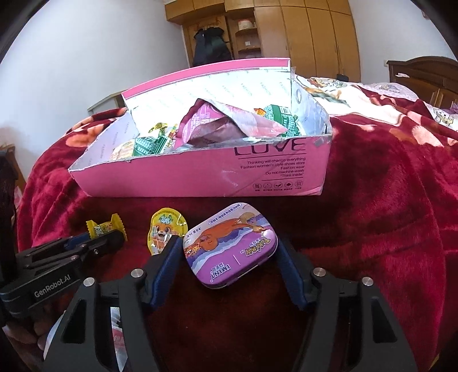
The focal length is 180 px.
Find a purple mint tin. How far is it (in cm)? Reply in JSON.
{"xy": [232, 242], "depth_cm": 10.6}
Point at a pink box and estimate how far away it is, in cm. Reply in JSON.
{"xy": [290, 167], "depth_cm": 11.0}
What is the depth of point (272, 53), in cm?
198.3
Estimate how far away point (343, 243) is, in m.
0.100
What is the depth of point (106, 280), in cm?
11.1
